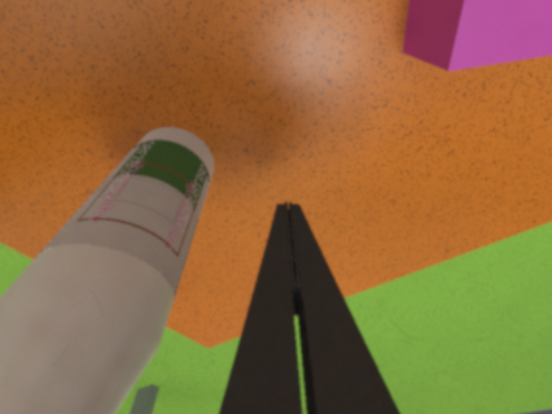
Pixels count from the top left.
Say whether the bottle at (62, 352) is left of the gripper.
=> Yes
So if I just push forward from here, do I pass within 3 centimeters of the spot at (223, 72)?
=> No
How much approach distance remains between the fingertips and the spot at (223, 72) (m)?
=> Approximately 0.042 meters
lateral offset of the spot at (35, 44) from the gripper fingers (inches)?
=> Left 4.5 inches
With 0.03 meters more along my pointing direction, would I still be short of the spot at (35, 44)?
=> Yes
